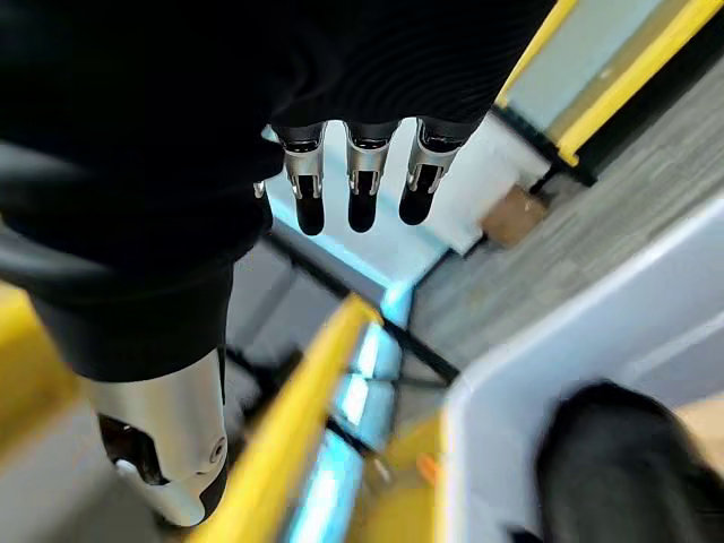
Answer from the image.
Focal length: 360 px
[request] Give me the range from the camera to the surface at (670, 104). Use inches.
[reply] 47.2
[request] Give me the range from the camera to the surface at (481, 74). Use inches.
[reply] 3.1
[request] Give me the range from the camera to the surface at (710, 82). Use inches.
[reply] 42.7
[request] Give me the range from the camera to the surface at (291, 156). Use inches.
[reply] 5.6
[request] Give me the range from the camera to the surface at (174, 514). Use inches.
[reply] 3.1
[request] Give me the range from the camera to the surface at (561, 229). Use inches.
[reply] 52.8
